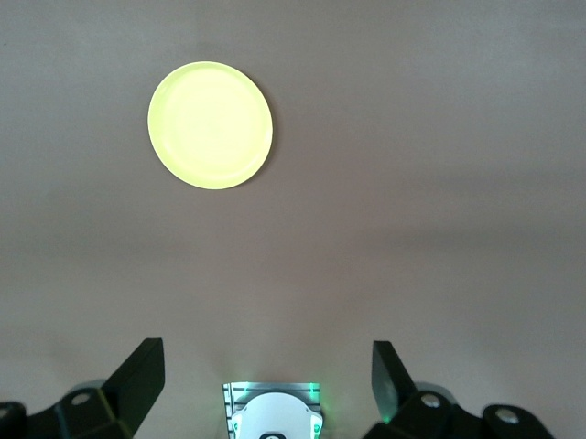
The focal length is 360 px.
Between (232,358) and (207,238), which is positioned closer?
(207,238)

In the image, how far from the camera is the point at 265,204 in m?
0.581

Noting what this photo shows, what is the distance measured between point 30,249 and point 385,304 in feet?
2.093

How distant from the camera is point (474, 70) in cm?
50.4

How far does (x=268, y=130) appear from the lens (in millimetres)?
531

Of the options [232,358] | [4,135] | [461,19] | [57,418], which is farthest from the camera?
[232,358]

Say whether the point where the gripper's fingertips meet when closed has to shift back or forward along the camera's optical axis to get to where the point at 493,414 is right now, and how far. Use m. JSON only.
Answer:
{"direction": "back", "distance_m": 0.066}

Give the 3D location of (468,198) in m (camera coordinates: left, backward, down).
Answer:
(-0.278, -0.568, -0.037)

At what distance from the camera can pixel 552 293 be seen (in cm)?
62.2

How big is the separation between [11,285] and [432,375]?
813 millimetres

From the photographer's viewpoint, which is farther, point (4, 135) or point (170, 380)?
point (170, 380)

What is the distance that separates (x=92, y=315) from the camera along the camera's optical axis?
66.3 centimetres

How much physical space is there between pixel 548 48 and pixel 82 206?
749 mm

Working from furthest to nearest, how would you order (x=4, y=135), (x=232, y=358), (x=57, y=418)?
(x=232, y=358)
(x=4, y=135)
(x=57, y=418)

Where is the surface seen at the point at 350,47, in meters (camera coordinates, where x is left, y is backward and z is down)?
(-0.078, -0.498, -0.246)

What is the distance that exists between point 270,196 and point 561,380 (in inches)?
26.40

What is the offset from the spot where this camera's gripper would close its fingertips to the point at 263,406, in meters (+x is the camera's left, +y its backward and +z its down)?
(0.051, -0.515, 0.298)

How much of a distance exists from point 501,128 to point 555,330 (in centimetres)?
40.0

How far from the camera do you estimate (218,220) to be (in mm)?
592

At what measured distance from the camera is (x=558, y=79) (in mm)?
505

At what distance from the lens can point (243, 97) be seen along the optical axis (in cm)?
52.2

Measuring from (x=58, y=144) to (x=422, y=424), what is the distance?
25.22 inches

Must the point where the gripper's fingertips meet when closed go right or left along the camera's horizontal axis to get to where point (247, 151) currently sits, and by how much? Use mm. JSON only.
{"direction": "left", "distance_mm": 63}

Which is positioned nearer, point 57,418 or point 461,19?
point 57,418

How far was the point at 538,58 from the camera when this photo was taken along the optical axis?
49.7 centimetres

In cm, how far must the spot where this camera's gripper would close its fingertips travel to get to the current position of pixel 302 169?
42.1

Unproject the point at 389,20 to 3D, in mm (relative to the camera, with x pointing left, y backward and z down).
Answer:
(-130, -485, -277)
